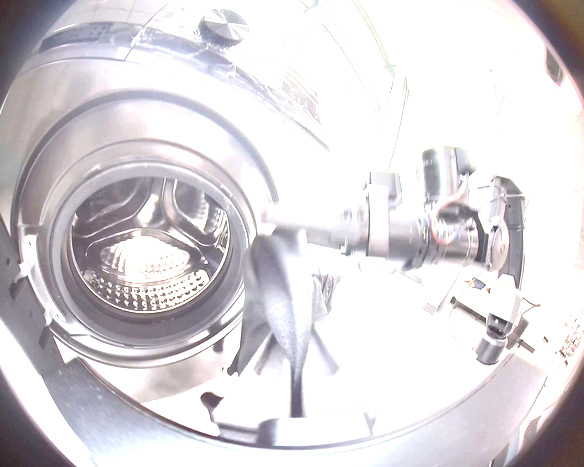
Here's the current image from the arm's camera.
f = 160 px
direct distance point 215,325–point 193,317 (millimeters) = 52
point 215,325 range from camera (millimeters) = 291
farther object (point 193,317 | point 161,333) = point 193,317
